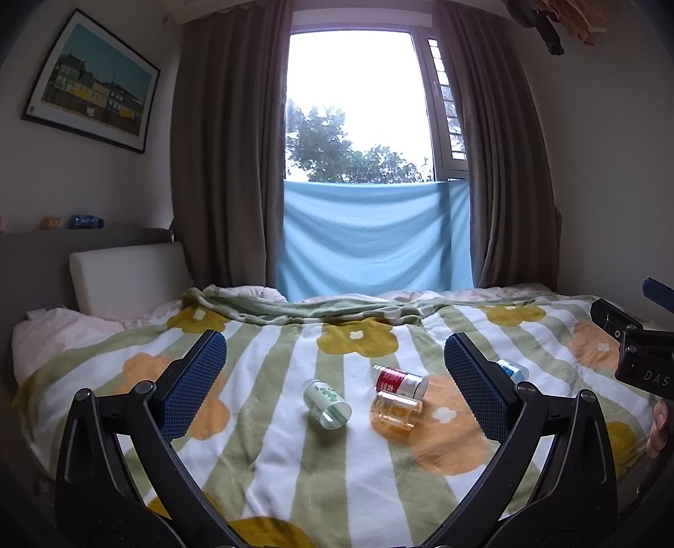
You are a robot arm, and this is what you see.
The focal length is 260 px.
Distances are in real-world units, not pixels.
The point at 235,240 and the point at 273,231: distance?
~186 millimeters

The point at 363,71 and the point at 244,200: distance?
~1050 millimeters

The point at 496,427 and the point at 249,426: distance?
~460 millimeters

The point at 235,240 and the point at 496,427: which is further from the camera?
The point at 235,240

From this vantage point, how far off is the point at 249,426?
~383 millimeters

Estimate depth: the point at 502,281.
~1191 millimeters

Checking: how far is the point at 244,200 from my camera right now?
~1093 millimeters

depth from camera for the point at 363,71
~1266 millimeters

